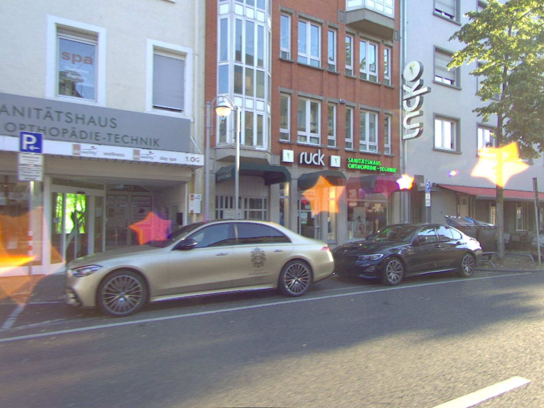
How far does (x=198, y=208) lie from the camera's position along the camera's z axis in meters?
10.2

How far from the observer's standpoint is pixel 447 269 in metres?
10.4

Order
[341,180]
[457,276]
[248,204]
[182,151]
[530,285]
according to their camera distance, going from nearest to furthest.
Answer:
[530,285] → [457,276] → [182,151] → [341,180] → [248,204]

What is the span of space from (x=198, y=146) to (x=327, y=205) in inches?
228

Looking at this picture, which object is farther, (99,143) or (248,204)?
(248,204)

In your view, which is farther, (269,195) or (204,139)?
(269,195)

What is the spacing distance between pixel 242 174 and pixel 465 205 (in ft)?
43.1

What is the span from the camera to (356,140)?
44.6 ft

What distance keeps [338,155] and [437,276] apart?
5766 millimetres

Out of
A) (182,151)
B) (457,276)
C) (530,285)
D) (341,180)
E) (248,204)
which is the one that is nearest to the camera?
(530,285)

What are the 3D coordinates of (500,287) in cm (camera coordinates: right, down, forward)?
(485, 171, 736)

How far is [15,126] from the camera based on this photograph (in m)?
6.49

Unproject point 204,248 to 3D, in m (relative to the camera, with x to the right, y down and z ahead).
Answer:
(-1.19, 0.75, 5.86)

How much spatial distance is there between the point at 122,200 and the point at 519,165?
21499mm

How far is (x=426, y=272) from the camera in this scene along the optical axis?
9.48 meters

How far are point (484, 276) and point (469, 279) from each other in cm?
78

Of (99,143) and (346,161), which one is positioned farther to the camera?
(346,161)

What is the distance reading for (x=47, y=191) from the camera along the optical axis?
331 inches

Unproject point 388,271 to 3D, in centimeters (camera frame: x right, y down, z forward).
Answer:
(270, 151, 791)

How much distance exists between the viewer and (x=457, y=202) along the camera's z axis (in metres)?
17.3

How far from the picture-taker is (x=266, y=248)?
21.0ft

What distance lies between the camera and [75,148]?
7603 mm

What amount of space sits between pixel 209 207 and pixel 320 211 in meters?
4.42
